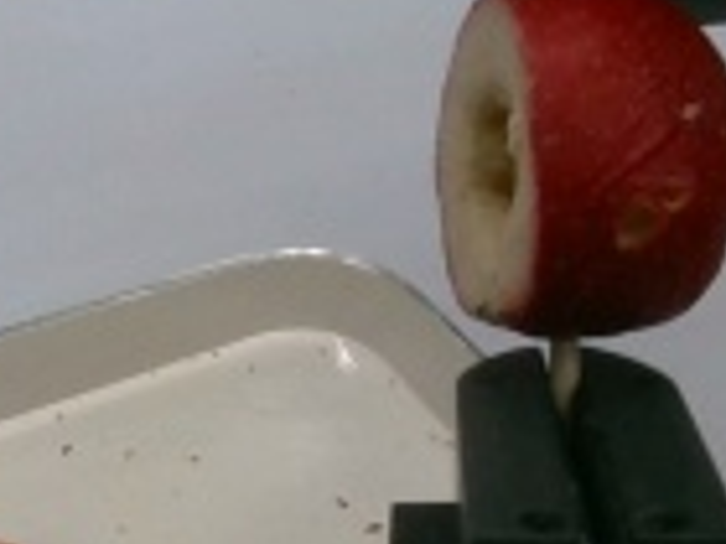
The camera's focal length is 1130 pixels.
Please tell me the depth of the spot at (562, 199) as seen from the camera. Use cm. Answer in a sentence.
Relative to the camera, the spot at (562, 199) sits at a depth of 7.3 cm.
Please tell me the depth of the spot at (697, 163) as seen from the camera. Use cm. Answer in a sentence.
Relative to the camera, the spot at (697, 163) sits at a depth of 7.1 cm.
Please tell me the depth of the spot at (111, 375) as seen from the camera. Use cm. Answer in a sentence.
Relative to the camera, the spot at (111, 375) sits at a depth of 24.6 cm.
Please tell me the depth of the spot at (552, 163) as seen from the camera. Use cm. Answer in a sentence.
Relative to the camera, the spot at (552, 163) sits at a depth of 7.2 cm.
